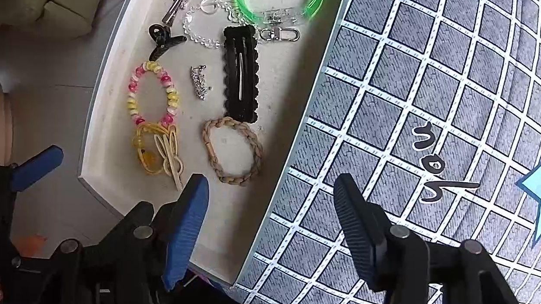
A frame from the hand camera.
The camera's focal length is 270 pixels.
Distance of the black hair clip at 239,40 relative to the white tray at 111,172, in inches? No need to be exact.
8 in

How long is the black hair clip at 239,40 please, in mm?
80 mm

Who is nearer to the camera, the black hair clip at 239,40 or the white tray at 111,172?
the black hair clip

